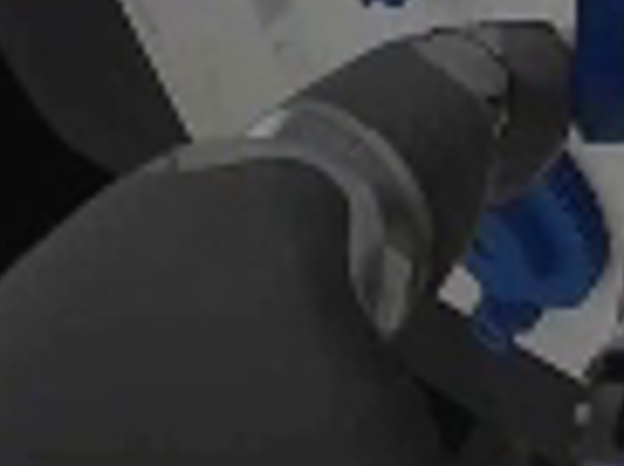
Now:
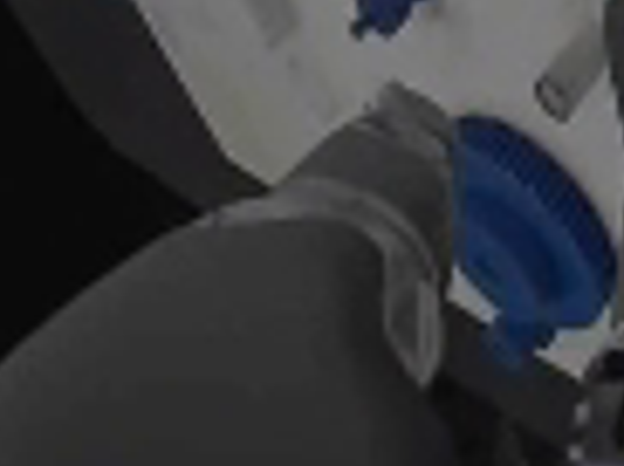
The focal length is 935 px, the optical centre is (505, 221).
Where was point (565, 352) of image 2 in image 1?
[556, 341]
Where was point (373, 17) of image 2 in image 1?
out of view
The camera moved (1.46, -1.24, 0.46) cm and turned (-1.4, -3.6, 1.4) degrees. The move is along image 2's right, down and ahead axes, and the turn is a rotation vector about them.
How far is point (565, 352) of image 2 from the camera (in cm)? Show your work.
Same point in image 1: (556, 341)
Lens distortion: too large to triangulate
Depth ≈ 31.2 cm
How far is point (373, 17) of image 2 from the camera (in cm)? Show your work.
Same point in image 1: out of view, so can't triangulate
Depth ≈ 22.1 cm
